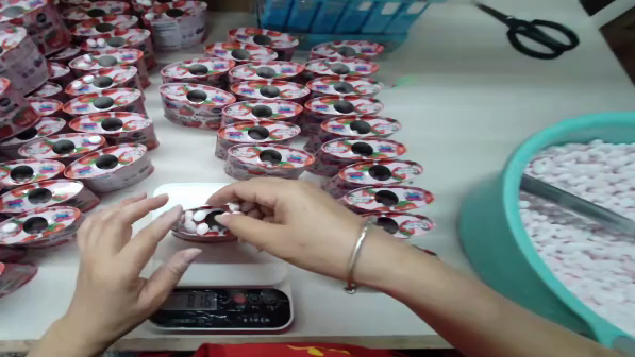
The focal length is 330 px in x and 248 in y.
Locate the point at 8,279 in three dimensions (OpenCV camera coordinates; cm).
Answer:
(-28.5, 12.7, 23.4)

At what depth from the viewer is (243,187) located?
230 mm

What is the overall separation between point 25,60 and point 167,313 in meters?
0.377

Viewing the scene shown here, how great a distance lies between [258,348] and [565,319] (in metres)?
0.248

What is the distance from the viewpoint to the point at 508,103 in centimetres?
59.4

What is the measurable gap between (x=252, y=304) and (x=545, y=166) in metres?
0.371

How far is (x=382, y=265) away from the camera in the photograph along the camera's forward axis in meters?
0.197

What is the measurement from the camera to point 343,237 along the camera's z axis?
202 millimetres

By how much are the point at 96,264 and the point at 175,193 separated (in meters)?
0.156

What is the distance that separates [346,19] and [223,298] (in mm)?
488

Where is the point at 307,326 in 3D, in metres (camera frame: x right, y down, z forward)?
(-0.010, 0.206, 0.353)

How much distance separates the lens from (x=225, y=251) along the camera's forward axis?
12.66 inches

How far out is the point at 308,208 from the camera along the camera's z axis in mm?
208

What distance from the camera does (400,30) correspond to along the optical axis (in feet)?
1.753

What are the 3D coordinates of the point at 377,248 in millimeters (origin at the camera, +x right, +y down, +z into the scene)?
(30, 52, 201)

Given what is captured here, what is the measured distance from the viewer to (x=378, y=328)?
1.236 ft

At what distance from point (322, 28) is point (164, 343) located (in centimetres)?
55.3

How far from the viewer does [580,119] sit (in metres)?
0.432
